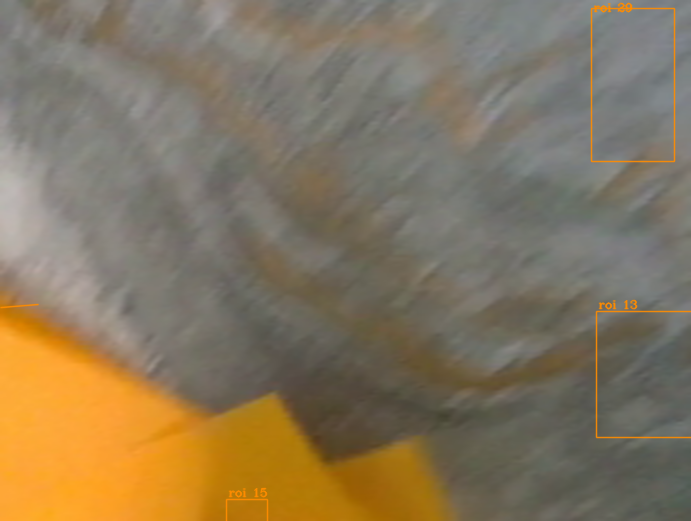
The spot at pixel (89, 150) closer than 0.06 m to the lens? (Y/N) N
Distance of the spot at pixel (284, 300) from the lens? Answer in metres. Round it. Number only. 0.08
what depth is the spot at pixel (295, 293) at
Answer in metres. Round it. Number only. 0.08
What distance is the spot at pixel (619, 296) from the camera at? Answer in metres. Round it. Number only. 0.07
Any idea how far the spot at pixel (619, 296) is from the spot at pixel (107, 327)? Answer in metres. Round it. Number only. 0.05
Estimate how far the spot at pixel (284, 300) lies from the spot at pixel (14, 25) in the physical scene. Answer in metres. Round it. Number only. 0.05
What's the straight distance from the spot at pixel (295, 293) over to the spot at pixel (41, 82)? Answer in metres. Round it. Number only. 0.04
